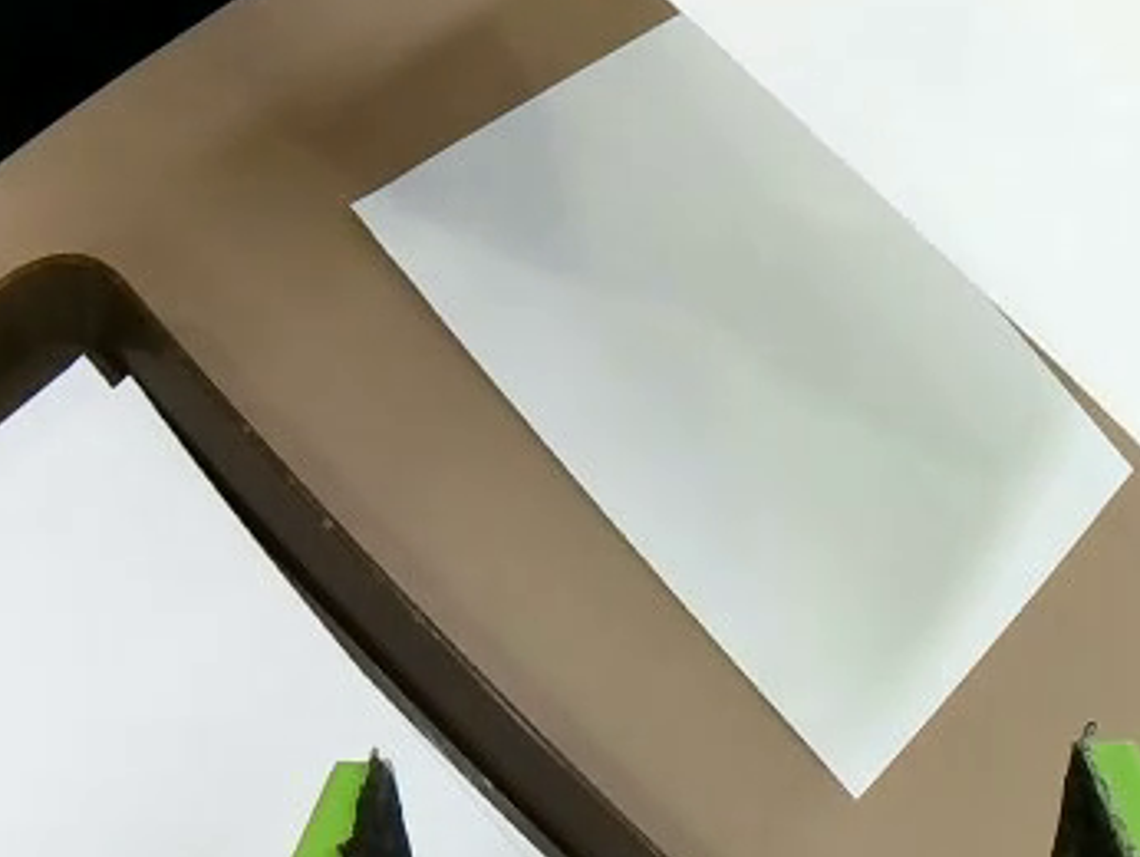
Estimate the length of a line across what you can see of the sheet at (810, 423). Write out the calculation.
Actual size ~ 29.0 cm
Edge pixels: (533, 104), (994, 634)
Size in the image = sqrt((994 - 533)**2 + (634 - 104)**2) = 702 px
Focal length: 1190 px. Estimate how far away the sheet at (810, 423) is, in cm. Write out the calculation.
Depth = focal length * actual size / size in the image = 1190 * 29.0 / 702 = 49.2 cm
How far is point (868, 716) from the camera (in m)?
0.443
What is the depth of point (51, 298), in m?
0.365
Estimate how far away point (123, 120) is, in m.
0.416
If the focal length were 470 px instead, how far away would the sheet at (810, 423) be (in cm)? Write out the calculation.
Depth = focal length * actual size / size in the image = 470 * 29.0 / 702 = 19.4 cm
